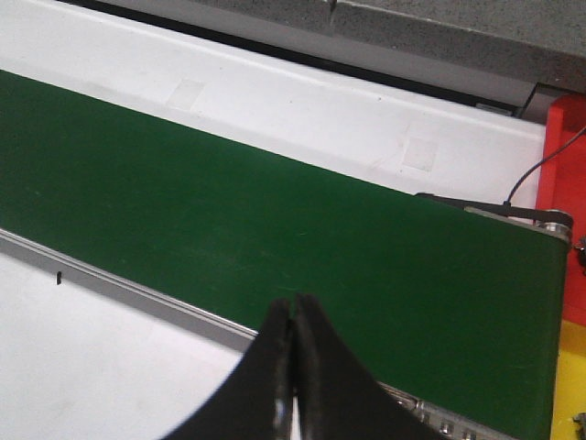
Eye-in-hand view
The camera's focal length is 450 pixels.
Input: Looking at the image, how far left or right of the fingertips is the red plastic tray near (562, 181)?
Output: Probably 262 millimeters right.
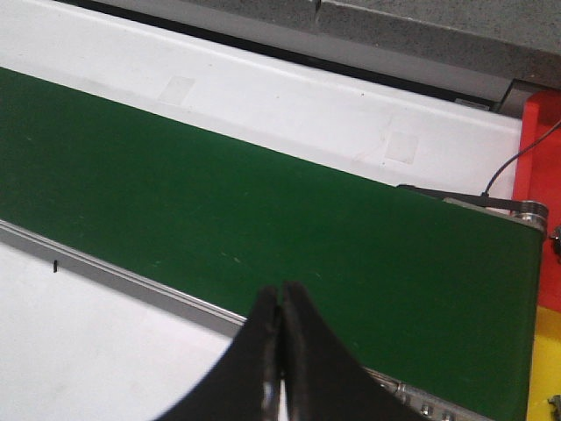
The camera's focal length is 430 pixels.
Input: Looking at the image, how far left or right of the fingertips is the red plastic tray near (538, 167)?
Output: Probably 264 millimeters right.
